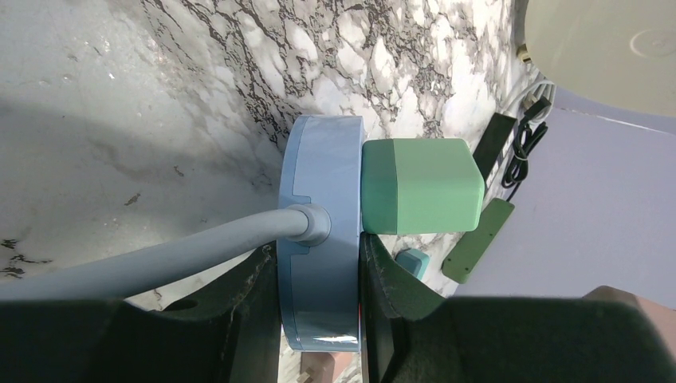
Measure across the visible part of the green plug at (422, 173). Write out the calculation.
Physical span ≈ 3.9 cm
Endpoints: (422, 139), (422, 233)
Span in pixels = 233 - 139 = 94 px
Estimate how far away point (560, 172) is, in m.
0.83
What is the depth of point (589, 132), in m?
0.83
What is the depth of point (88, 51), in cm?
10.0
